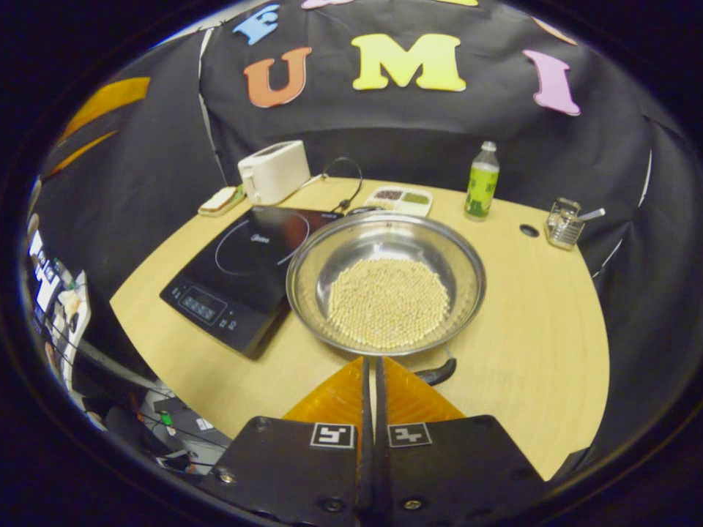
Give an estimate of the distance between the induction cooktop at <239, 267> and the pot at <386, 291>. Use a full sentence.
The induction cooktop at <239, 267> and the pot at <386, 291> sit about 0.261 m from each other.
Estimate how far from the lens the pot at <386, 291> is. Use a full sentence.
The pot at <386, 291> lies at roughly 0.377 m from the camera.
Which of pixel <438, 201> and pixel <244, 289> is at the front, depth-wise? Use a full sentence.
The nearer to the camera, of pixel <438, 201> and pixel <244, 289>, is pixel <244, 289>.
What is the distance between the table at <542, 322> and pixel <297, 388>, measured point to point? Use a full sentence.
The table at <542, 322> and pixel <297, 388> sit about 0.402 m from each other.
